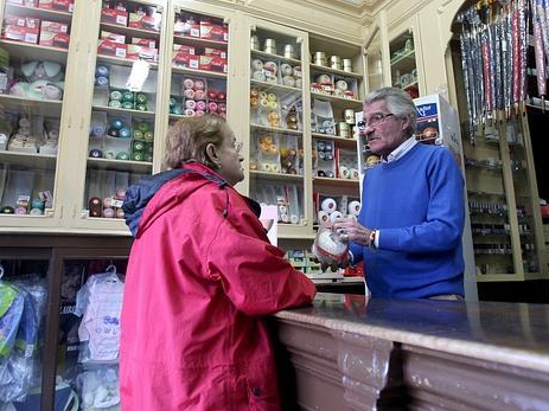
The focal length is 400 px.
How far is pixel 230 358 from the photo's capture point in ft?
2.50

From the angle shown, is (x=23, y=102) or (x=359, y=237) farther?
(x=23, y=102)

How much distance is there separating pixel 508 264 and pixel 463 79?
4.05ft

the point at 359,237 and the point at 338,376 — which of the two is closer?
the point at 338,376

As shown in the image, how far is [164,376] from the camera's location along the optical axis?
77 cm

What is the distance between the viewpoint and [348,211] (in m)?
3.16

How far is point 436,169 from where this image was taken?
124 cm

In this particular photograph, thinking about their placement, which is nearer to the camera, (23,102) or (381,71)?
(23,102)

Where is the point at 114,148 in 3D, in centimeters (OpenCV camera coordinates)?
(-102, -36, 253)

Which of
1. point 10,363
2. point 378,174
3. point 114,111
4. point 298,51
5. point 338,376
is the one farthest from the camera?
point 298,51

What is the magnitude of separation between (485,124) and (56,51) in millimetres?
2711

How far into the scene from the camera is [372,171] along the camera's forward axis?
1.51 m

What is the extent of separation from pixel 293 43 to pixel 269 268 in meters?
2.75

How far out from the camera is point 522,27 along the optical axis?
2.20 metres

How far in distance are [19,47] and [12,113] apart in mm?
399

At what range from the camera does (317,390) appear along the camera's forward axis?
69cm

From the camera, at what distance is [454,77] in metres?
2.64

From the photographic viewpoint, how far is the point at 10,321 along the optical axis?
1996 millimetres

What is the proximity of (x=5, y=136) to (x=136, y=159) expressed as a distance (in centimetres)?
72

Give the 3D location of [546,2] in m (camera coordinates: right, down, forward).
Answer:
(1.38, -1.03, 2.07)

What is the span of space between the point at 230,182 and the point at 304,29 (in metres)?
2.31

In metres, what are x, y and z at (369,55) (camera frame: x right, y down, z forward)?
(0.74, -1.17, 3.15)

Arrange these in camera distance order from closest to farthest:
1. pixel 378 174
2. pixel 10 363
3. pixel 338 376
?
1. pixel 338 376
2. pixel 378 174
3. pixel 10 363
